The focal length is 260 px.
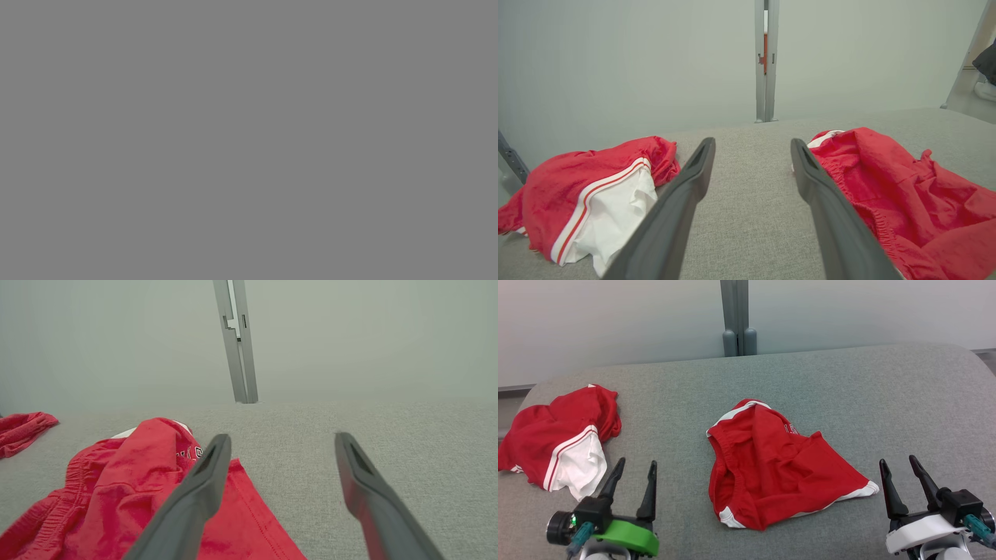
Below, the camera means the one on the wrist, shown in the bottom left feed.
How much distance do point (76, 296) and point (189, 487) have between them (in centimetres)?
94.7

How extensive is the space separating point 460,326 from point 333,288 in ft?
1.120

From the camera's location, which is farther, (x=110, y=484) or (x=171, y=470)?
(x=171, y=470)

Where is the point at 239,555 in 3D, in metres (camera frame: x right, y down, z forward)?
(-0.007, 0.111, 0.215)

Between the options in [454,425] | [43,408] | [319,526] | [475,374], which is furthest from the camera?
[43,408]

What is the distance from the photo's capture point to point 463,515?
0.222 meters

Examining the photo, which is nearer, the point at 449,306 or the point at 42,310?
the point at 449,306

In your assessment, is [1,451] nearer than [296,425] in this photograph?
No

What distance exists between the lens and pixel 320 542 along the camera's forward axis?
0.738 ft

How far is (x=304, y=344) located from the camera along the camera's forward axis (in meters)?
0.724

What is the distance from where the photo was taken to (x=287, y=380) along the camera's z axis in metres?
0.784

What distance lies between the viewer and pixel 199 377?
83.9 cm

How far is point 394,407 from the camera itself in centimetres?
42.5

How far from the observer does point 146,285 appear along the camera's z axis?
0.743 m

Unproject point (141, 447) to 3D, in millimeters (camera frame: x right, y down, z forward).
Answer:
(-109, 29, 281)

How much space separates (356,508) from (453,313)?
2.527 feet

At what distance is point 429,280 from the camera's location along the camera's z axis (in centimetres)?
58.7

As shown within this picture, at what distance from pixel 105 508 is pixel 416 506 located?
0.289 metres

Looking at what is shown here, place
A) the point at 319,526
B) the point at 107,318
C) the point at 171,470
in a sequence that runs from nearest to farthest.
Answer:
the point at 319,526, the point at 171,470, the point at 107,318

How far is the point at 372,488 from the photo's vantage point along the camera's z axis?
0.251 ft

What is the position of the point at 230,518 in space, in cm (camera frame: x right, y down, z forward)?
(-1.6, 8.9, 23.9)

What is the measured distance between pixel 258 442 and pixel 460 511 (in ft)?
0.789

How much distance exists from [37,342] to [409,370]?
116.5cm
